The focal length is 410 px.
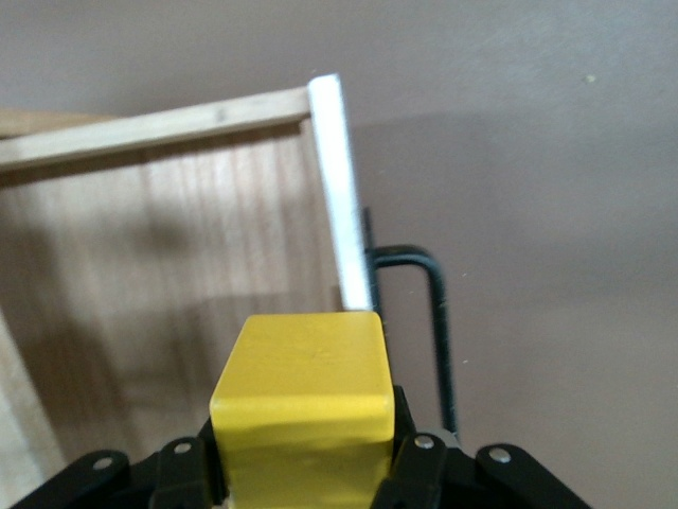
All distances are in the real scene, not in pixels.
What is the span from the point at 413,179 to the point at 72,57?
0.956ft

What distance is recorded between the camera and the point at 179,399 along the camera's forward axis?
0.778 ft

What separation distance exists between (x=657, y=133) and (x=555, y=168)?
0.235ft

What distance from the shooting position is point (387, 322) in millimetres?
360

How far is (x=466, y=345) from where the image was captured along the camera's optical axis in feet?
1.183

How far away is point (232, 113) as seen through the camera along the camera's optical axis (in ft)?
0.544

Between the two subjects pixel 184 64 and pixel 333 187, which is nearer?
pixel 333 187

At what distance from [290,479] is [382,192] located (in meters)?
0.246

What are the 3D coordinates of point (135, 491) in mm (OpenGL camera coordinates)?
(-52, -60, -103)

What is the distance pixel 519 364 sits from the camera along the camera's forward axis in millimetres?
359

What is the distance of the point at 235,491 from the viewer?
0.122 m

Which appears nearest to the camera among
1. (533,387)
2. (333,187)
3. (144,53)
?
(333,187)

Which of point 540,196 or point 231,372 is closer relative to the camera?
point 231,372

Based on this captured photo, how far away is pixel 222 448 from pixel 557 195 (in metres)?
0.301

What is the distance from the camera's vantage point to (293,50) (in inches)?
12.15

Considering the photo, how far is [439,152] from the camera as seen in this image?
12.51 inches

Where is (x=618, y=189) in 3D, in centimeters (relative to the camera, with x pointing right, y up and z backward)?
(21.0, 5.1, -30.9)
